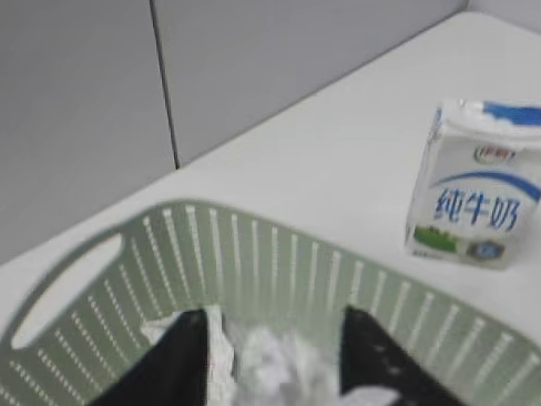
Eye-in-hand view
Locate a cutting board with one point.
no cutting board in this image
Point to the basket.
x=273, y=255
